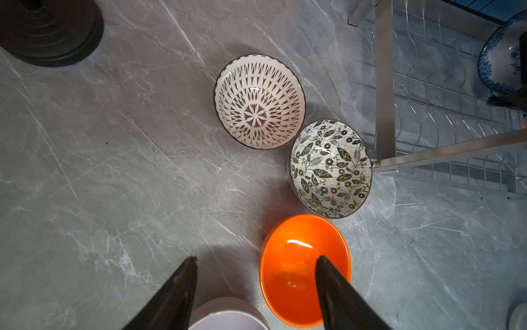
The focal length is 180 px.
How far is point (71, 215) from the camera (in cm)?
21.2
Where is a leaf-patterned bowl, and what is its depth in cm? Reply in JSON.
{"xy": [330, 162], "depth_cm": 28.0}
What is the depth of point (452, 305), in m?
0.31
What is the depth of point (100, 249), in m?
0.21
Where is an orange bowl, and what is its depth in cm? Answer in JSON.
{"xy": [306, 237], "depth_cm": 23.7}
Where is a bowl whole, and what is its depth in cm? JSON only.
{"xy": [258, 92], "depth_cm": 26.4}
